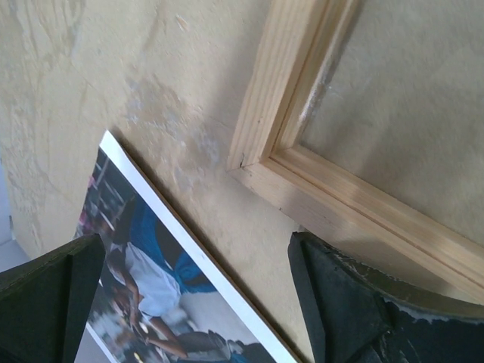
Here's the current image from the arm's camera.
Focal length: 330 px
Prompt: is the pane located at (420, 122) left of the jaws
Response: no

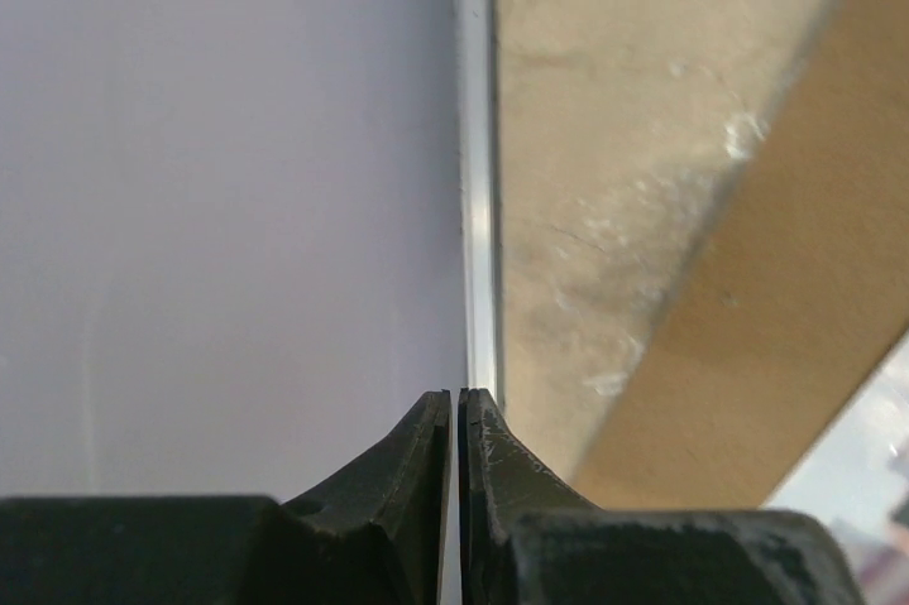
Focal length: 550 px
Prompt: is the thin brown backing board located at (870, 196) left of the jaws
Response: no

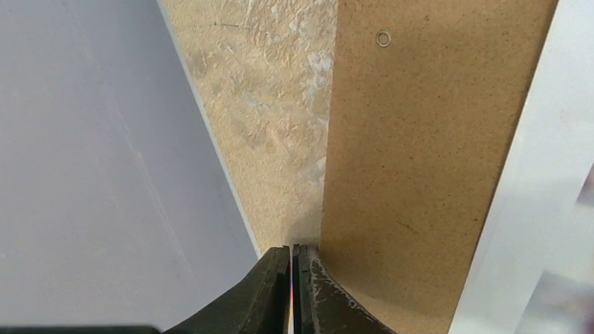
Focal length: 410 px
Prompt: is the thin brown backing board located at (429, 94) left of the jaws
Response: no

